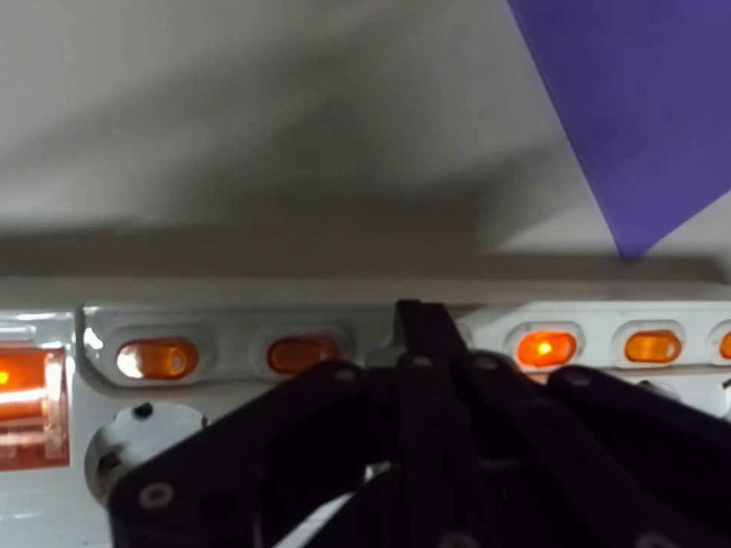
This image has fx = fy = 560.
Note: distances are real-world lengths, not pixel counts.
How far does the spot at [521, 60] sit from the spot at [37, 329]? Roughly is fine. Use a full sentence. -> The distance from the spot at [37, 329] to the spot at [521, 60] is 0.18 metres.
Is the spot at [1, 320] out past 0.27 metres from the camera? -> no
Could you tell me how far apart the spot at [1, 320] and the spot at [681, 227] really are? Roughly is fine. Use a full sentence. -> The 3D distance between the spot at [1, 320] and the spot at [681, 227] comes to 0.25 metres.
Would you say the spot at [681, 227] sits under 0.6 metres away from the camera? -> yes
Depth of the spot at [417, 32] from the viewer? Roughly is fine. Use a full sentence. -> The z-distance from the camera to the spot at [417, 32] is 0.19 metres.
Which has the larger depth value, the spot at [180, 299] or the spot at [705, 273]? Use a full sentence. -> Between the spot at [705, 273] and the spot at [180, 299], the one that lies farther from the camera is the spot at [705, 273].
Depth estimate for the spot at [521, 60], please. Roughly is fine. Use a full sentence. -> The spot at [521, 60] lies at roughly 0.21 metres from the camera.
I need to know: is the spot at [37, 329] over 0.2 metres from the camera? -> no
